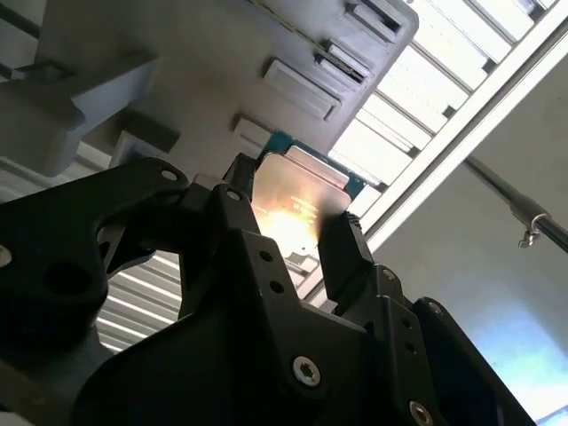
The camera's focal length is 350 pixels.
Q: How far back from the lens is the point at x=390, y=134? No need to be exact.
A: 1 foot.
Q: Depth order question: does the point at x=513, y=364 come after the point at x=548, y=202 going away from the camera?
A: Yes.
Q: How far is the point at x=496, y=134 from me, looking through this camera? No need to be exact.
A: 4 feet.
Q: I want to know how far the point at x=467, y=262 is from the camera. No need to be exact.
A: 5 feet.
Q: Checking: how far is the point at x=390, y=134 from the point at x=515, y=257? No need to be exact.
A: 5 feet.
